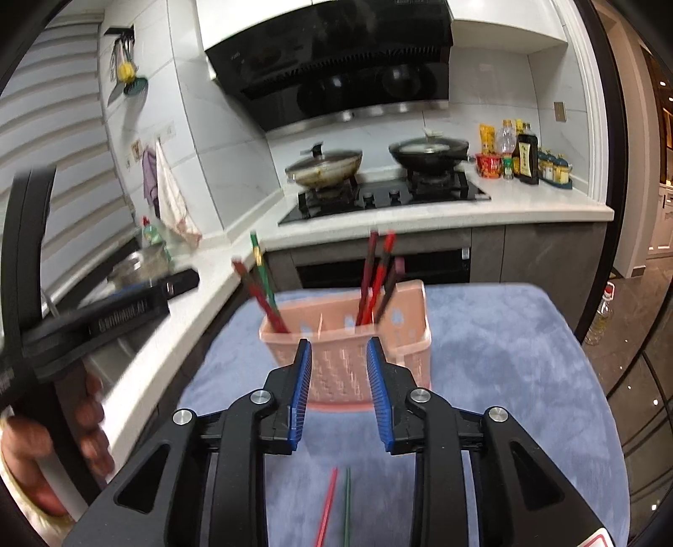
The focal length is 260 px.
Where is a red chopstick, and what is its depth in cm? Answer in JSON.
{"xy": [255, 291], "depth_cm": 30.5}
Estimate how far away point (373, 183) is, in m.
1.168
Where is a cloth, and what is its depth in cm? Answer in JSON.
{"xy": [505, 348], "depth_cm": 32.8}
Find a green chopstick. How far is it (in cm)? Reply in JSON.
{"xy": [253, 234], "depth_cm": 30.5}
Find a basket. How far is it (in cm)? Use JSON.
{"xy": [326, 319], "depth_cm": 32.7}
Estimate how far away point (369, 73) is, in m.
0.810
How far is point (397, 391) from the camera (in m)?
0.083
